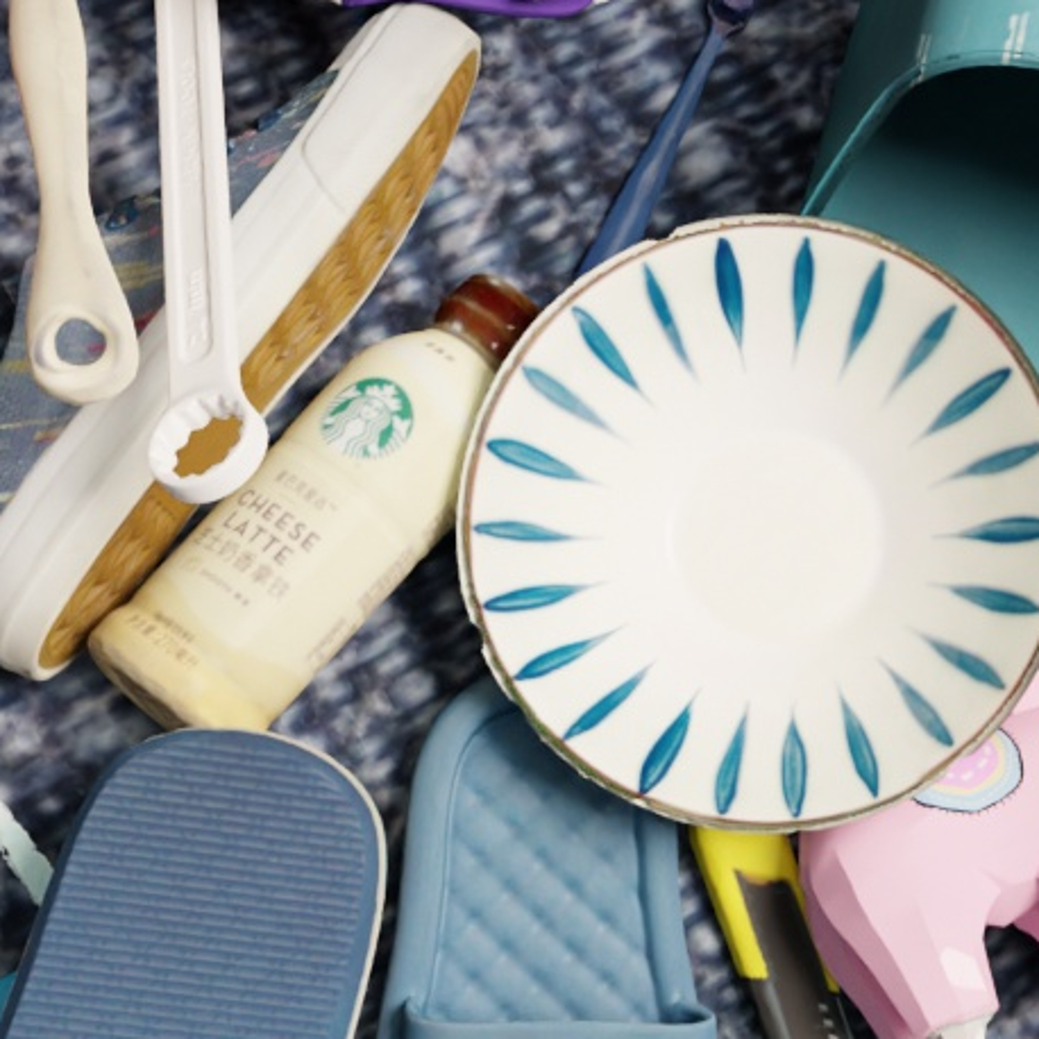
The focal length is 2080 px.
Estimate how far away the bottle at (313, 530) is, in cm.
61.5
